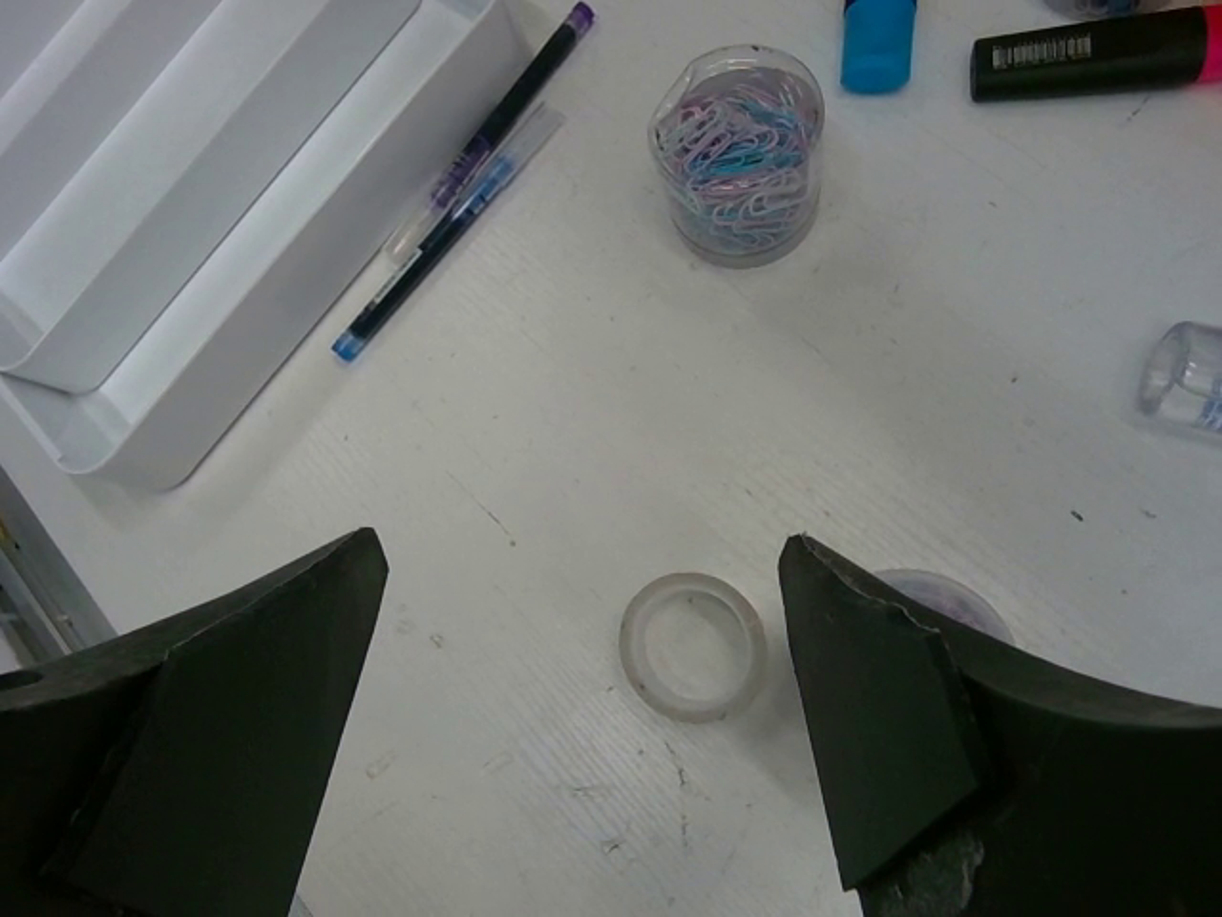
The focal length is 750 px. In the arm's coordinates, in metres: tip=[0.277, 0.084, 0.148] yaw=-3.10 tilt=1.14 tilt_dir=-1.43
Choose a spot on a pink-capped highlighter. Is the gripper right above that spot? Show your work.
Pink-capped highlighter: at (1159, 48)
Where the gripper would land: (663, 598)
Offset right in the picture ≈ 0.180 m
Offset up in the picture ≈ 0.190 m
Picture right, in the arm's axes = (cos(yaw), sin(yaw)) = (cos(-3.10), sin(-3.10)) = (-0.999, -0.042)
Picture up, in the arm's axes = (-sin(yaw), cos(yaw)) = (0.042, -0.999)
Move = offset right × picture right + offset up × picture up = 0.180 × (-0.999, -0.042) + 0.190 × (0.042, -0.999) = (-0.172, -0.197) m
Target = tip + move = (0.277, 0.084) + (-0.172, -0.197) = (0.105, -0.113) m
Distance to move = √((-0.172)² + (-0.197)²) = 0.262 m
Lined up (within 0.02 m)? 0.262 ≥ 0.02, so no
